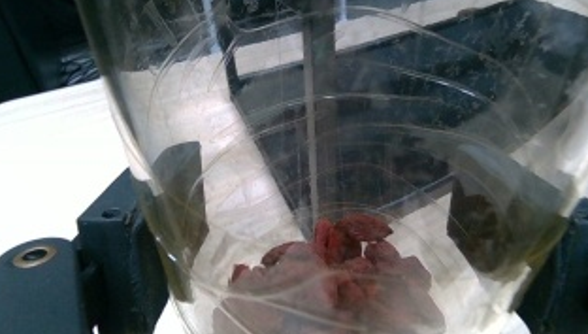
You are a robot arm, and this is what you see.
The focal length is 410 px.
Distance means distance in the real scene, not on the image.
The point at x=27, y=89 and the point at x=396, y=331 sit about 171.7 centimeters from each other.
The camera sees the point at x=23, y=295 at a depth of 5.9 centimeters.
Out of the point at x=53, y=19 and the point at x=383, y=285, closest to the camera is the point at x=383, y=285.
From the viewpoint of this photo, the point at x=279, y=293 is 6.9 centimeters away.
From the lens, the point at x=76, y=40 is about 200.0 centimeters away.
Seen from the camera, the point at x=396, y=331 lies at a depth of 7.0 centimeters.
